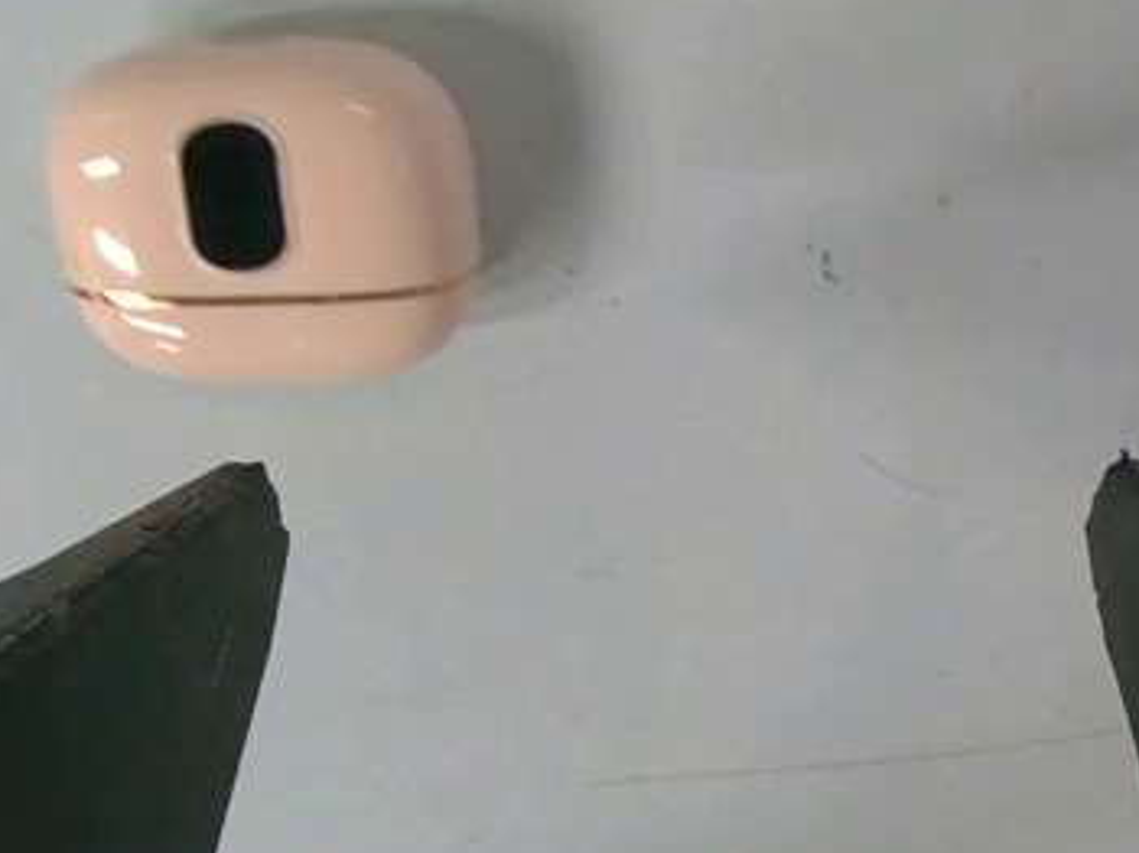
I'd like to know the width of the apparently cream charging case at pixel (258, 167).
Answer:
roughly 5.2 centimetres
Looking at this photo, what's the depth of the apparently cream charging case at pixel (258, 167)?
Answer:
roughly 17.0 centimetres
